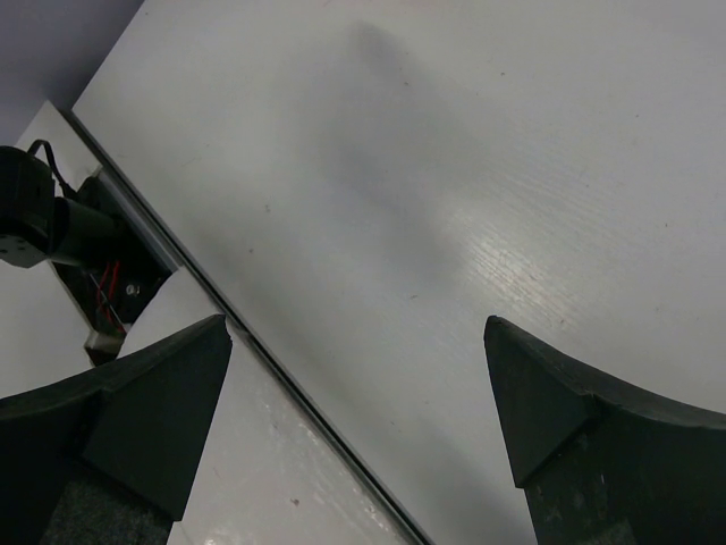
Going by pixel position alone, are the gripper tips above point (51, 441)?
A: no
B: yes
B
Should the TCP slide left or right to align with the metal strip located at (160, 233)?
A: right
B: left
B
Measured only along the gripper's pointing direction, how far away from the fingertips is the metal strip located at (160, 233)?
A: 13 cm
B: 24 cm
B
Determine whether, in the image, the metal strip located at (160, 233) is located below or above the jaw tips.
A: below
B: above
B
